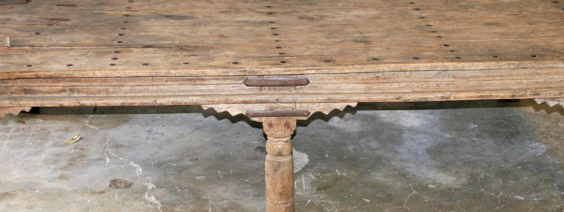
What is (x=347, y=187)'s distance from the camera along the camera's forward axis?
341 centimetres

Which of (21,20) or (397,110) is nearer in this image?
(21,20)

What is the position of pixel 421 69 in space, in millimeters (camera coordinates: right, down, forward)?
(607, -159, 2751)

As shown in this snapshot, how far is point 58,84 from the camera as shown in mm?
2793

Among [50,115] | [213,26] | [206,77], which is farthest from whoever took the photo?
[50,115]

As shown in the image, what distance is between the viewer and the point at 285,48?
2979 millimetres

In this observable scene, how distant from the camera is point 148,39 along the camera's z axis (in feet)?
10.3

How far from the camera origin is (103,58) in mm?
2861

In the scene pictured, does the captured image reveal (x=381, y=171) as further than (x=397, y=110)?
No

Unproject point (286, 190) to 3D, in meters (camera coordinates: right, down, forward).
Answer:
(0.02, 0.40, 3.01)

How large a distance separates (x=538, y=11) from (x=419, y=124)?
1.14 meters

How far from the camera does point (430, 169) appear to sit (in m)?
3.61

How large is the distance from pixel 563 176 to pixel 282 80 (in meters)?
1.81

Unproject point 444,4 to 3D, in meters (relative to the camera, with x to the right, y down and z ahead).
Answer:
(0.93, -0.58, 3.61)

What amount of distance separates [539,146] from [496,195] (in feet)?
2.61

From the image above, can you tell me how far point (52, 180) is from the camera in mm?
3492

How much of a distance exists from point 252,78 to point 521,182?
167cm

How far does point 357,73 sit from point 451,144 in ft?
4.63

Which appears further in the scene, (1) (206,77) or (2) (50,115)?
(2) (50,115)

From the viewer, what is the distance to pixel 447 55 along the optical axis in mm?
2853

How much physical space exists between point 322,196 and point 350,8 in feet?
3.50

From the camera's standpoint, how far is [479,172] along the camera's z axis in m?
3.56

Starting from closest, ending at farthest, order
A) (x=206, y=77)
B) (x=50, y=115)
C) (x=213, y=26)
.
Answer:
1. (x=206, y=77)
2. (x=213, y=26)
3. (x=50, y=115)
